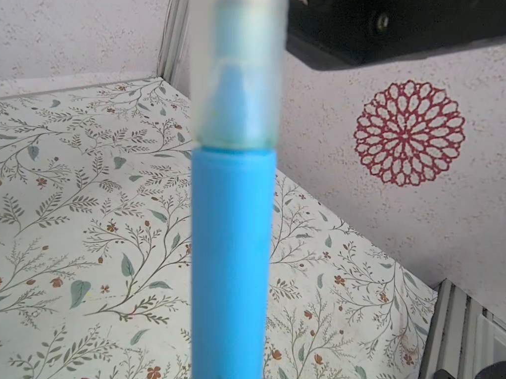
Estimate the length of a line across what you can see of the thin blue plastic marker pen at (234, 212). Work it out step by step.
Real size ~ 1.4 cm
Edges: (192, 212), (272, 212)
Size in pixels = 272 - 192 = 80 px
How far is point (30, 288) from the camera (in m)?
0.345
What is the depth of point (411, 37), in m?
0.097
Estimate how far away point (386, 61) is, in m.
0.106
